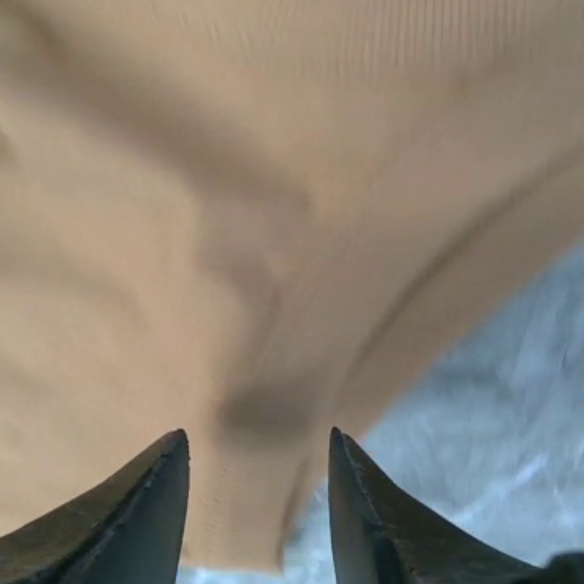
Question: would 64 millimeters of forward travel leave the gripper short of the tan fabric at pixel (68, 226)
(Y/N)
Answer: N

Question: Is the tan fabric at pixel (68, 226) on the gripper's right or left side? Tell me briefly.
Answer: Left, I think.

